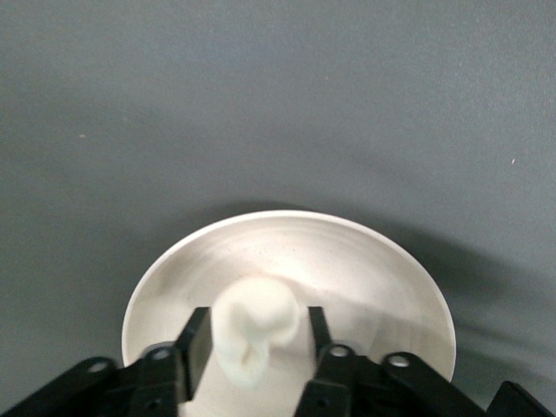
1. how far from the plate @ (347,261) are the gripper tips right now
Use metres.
0.070 m
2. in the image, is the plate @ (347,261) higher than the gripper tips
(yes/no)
yes
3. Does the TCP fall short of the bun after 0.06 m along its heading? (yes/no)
no
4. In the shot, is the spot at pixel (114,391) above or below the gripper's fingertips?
below
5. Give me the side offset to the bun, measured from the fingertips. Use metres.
0.007 m to the left
